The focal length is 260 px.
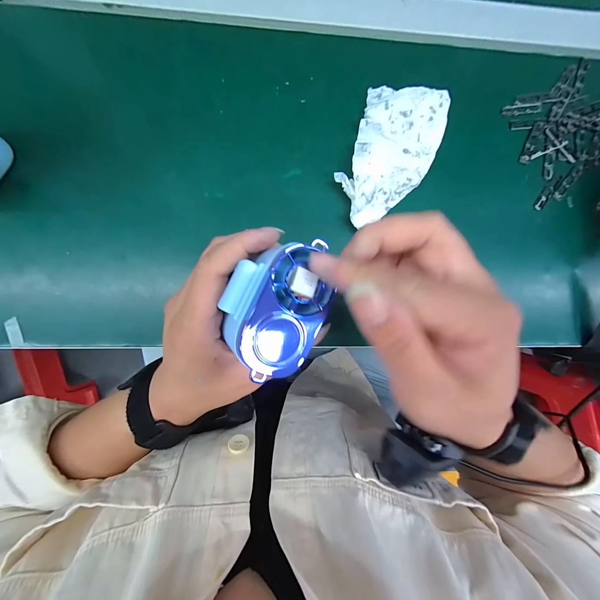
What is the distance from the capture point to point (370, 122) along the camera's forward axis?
23.5cm

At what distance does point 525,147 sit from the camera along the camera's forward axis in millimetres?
260

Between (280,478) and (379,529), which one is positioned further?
(280,478)

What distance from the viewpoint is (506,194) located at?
0.848 feet

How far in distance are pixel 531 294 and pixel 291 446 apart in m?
0.278

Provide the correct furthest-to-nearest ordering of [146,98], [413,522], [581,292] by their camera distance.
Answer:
[581,292]
[146,98]
[413,522]

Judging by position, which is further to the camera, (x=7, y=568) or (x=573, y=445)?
(x=573, y=445)

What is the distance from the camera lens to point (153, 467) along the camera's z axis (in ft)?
0.584

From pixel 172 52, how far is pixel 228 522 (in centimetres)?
37.2

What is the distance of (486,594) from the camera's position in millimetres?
138

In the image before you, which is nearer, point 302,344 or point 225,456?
point 302,344

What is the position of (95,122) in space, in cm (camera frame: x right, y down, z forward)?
(-17.9, -15.5, 22.8)

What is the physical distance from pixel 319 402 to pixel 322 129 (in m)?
0.261

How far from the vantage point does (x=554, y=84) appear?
0.263 metres

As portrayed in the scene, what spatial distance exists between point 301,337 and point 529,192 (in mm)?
293

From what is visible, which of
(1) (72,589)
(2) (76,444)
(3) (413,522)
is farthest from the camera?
(2) (76,444)

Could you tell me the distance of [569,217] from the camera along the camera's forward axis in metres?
0.265

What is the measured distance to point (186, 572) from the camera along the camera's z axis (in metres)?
0.140

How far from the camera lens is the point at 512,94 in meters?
0.263

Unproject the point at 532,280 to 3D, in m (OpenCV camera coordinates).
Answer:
(0.236, -0.020, 0.263)

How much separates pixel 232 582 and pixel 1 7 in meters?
0.473

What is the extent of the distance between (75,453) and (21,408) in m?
0.060

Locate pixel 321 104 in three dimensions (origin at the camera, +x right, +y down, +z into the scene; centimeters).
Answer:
(2.0, -18.4, 24.5)
